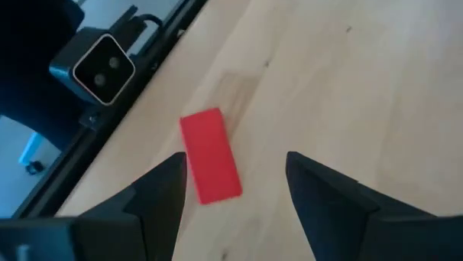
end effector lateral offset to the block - Left by 1.5 cm.
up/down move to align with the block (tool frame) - Down by 2.8 cm.
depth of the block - 16.2 cm.
